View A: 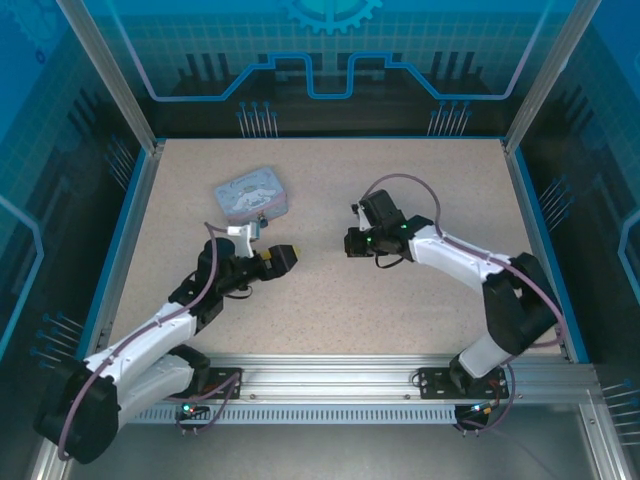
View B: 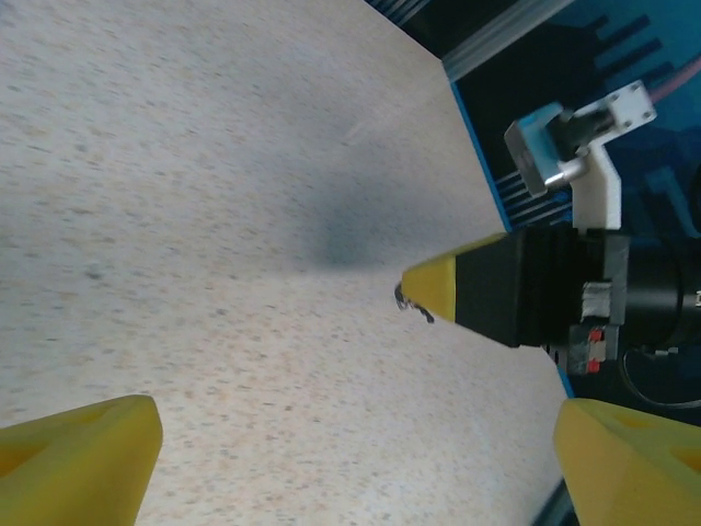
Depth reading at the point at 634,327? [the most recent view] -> around 20.4cm
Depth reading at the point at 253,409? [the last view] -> around 25.1cm
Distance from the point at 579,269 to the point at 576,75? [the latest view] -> around 66.7cm
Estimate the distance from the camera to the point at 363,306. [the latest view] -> around 36.3cm
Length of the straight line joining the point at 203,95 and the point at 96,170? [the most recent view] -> around 11.1cm
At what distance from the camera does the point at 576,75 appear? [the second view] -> around 71.8cm
